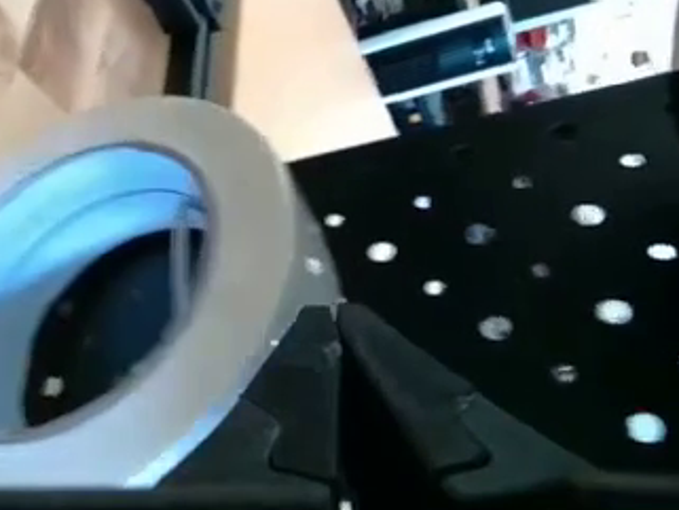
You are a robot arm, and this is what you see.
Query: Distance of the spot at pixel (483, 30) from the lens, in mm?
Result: 1413 millimetres.
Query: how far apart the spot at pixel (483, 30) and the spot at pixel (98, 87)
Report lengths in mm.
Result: 1236 millimetres.
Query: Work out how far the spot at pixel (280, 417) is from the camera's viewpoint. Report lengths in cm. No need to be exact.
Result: 7 centimetres.
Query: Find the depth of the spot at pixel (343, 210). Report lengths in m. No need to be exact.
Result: 0.19 metres.
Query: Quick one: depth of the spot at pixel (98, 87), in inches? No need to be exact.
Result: 12 inches.
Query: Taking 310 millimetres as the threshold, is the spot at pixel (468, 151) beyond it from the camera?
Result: No.
